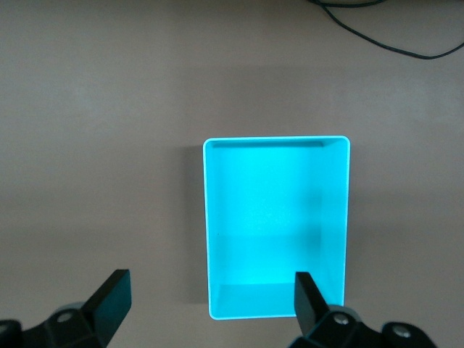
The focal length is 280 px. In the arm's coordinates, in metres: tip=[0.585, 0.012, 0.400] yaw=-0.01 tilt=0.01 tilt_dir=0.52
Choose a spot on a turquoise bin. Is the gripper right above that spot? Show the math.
Turquoise bin: at (276, 190)
Where the gripper would land: (224, 183)
Error right in the picture ~ 0.104 m
Error up in the picture ~ -0.015 m
Picture right, in the arm's axes = (cos(yaw), sin(yaw)) = (cos(-0.01), sin(-0.01)) = (1.000, -0.010)
Picture up, in the arm's axes = (-sin(yaw), cos(yaw)) = (0.010, 1.000)
Move = error right * picture right + error up * picture up = 0.104 * (1.000, -0.010) + (-0.015) * (0.010, 1.000) = (0.104, -0.016) m
New position = tip + move = (0.585, 0.012) + (0.104, -0.016) = (0.689, -0.004) m
Length of the move = sqrt(0.104**2 + (-0.016)**2) = 0.105 m
Lined up (within 0.02 m)? 0.105 >= 0.02, so no
